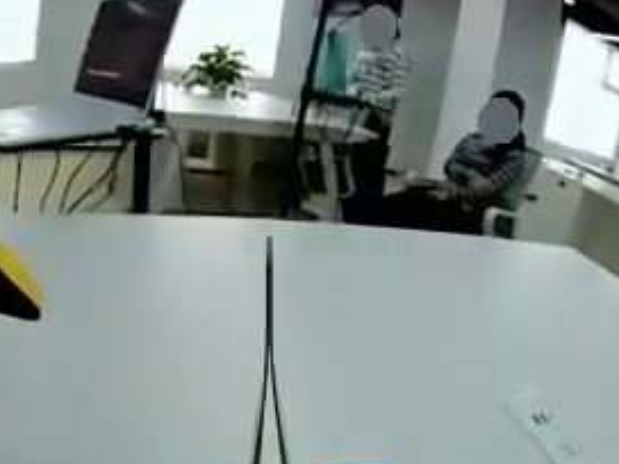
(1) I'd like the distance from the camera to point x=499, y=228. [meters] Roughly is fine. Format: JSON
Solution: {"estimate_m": 2.1}
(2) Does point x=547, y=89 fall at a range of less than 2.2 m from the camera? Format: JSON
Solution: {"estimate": false}
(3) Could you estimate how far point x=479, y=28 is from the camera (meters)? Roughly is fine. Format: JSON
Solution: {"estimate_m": 3.9}
